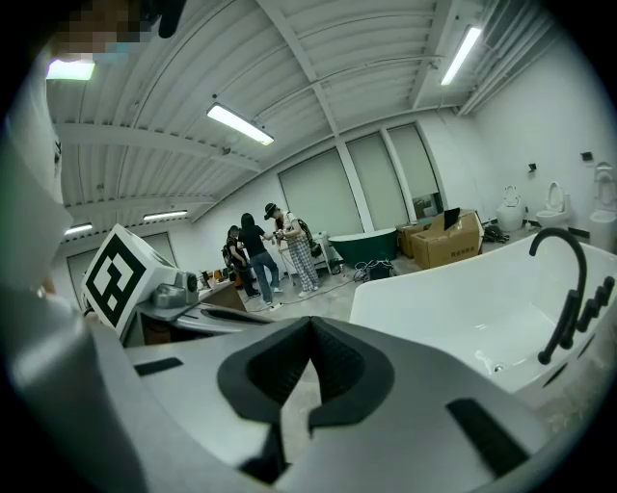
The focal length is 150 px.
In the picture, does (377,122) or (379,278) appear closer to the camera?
(379,278)

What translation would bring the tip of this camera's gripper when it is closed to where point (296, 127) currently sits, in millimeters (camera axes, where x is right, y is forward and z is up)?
(-268, 2274, 2348)

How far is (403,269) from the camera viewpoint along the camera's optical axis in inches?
80.52

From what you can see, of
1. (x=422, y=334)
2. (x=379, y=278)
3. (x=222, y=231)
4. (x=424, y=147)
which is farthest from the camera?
(x=222, y=231)

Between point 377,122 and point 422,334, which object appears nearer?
point 422,334

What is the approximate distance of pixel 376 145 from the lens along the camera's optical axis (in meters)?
2.699

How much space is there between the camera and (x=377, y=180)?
286.8 cm

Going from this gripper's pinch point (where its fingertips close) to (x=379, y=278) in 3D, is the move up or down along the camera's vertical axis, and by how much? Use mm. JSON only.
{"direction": "down", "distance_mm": 400}

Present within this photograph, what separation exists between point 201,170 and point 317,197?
106.94 inches

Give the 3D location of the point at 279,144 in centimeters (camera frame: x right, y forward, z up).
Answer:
(-68.9, 278.5, 219.5)

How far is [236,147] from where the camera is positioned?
2.357 metres

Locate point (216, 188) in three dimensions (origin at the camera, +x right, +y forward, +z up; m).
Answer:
(-2.688, 3.581, 1.621)

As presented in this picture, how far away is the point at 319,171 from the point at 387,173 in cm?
152.9

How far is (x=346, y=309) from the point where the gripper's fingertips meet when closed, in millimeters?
1724

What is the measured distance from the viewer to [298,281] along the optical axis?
3.064 meters

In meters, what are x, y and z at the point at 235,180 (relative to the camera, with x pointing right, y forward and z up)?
(-2.103, 3.633, 1.813)

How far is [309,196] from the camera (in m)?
3.423

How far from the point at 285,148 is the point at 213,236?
3898 mm

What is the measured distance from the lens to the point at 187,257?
4.450m

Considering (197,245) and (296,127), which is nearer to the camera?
(296,127)

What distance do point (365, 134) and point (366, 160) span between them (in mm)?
603

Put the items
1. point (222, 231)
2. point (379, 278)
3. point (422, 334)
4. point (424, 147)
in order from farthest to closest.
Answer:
point (222, 231) > point (424, 147) > point (379, 278) > point (422, 334)

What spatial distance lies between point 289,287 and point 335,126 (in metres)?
3.344

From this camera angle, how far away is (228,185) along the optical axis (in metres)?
3.724

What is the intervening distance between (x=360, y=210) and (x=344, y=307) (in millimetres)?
2137

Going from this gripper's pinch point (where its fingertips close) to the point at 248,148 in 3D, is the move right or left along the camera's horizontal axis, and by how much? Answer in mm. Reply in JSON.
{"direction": "left", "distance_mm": 1273}

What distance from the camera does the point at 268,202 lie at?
3699 mm
